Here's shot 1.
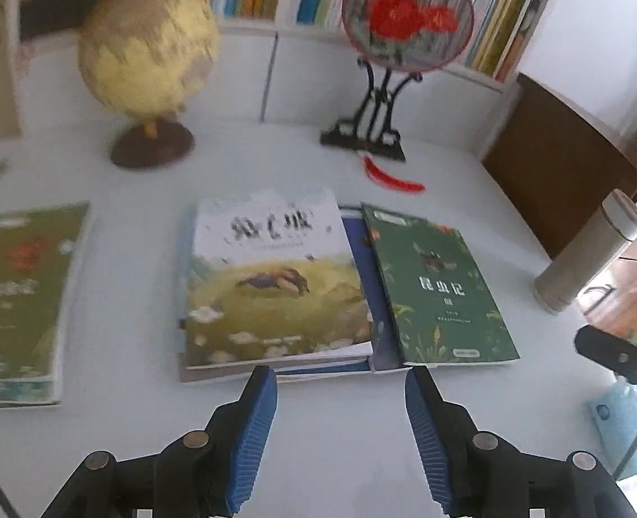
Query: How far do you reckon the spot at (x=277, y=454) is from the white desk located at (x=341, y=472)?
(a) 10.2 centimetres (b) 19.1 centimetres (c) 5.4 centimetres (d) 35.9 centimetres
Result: c
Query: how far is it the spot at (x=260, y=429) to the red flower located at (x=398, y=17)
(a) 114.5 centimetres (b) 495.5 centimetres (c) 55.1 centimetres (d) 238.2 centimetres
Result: c
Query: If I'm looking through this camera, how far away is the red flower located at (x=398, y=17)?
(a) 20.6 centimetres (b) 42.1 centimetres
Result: b
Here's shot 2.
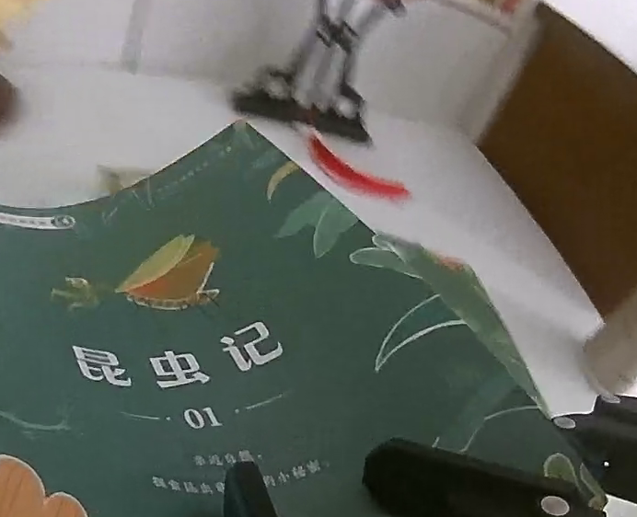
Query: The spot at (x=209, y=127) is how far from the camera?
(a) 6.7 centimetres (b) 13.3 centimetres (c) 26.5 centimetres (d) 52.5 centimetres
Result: d
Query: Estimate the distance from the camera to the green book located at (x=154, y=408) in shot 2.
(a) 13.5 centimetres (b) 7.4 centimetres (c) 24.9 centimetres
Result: a
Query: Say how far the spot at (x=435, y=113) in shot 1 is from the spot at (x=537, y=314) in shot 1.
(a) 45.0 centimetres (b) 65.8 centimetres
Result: a
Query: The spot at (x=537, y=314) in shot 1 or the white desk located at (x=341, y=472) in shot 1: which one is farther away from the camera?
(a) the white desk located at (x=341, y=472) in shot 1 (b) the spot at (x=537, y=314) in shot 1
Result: b
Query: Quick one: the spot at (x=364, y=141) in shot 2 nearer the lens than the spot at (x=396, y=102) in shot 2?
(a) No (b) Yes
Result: b
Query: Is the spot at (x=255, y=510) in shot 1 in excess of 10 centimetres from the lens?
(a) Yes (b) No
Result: a
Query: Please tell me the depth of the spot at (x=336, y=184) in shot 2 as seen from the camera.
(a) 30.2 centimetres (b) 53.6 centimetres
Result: b
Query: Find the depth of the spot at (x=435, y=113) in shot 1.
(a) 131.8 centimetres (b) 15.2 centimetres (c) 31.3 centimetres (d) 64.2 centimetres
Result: d
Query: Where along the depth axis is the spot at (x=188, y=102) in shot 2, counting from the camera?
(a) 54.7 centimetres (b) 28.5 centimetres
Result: a
